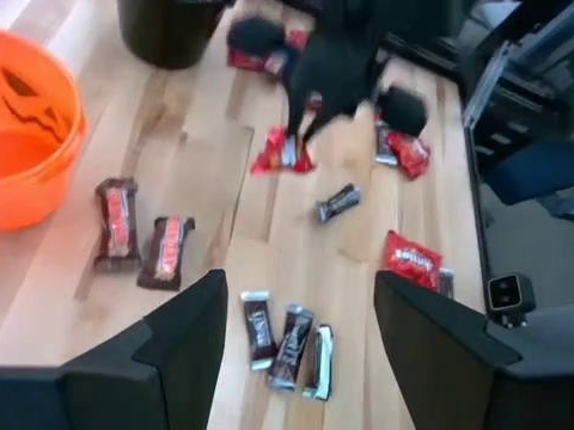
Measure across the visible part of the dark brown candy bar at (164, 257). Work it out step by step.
Actual span: about 7.2 cm
Edges: (157, 288), (174, 217)
Apparent span = sqrt((174 - 157)^2 + (288 - 217)^2) = 73 px
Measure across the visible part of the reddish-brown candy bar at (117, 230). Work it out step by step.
Actual span: about 9.4 cm
Edges: (117, 178), (117, 269)
Apparent span = 269 - 178 = 91 px
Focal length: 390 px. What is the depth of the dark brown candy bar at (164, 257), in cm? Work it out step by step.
Depth = focal length * actual span / apparent span = 390 * 7.2 / 73 = 38.5 cm
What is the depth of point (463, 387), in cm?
6.6
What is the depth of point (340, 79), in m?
0.282
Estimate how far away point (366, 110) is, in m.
0.604
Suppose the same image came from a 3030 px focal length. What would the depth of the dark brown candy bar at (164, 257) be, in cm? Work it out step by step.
Depth = focal length * actual span / apparent span = 3030 * 7.2 / 73 = 298.8 cm
